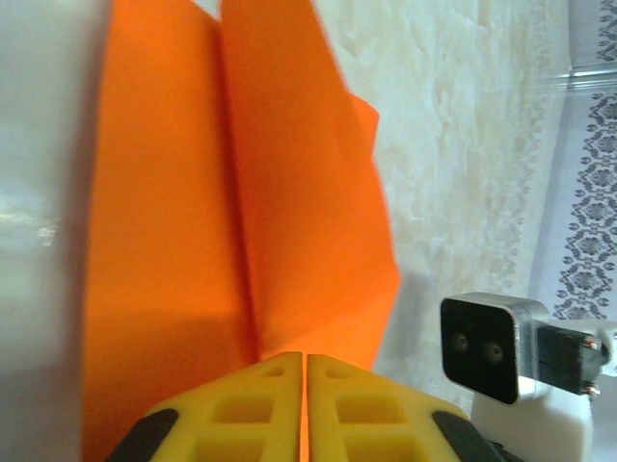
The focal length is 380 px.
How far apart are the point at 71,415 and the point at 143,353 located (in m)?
0.02

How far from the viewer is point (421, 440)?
57mm

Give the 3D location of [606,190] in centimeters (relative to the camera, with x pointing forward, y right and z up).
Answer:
(63.2, 51.4, 7.4)

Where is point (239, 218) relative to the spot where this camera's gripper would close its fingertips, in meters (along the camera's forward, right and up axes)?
(0.002, -0.017, 0.038)

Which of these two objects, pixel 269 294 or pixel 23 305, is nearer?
pixel 23 305

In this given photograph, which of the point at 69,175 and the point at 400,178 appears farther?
the point at 400,178

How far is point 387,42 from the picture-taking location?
5.70 inches

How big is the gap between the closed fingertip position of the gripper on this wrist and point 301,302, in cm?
1.9

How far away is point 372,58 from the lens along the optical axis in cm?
13.8

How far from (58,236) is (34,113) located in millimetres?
21

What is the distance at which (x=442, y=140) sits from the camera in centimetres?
20.5

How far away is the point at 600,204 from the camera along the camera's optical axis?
2.076 ft

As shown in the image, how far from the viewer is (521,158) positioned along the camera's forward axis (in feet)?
1.31

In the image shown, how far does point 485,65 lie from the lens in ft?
0.82

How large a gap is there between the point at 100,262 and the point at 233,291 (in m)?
0.03

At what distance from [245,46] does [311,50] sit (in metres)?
0.02

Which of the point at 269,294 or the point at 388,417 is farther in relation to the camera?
the point at 269,294

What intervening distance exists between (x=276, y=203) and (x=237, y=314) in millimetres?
30

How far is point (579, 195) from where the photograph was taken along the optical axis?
2.136ft

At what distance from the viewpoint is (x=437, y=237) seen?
0.22 metres

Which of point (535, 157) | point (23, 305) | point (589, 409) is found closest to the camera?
point (23, 305)

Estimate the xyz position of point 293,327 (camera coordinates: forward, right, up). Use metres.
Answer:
(0.104, -0.002, -0.026)

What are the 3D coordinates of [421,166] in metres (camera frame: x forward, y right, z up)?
(0.188, 0.059, 0.033)

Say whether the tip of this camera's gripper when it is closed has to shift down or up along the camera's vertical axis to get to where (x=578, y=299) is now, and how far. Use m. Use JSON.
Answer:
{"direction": "down", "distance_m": 0.075}

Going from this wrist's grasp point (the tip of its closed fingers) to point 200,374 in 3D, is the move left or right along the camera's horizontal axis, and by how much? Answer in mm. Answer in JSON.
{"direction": "left", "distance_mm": 25}

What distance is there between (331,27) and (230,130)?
0.05m

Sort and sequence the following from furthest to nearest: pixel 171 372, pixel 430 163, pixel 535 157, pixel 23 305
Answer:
pixel 535 157 → pixel 430 163 → pixel 171 372 → pixel 23 305
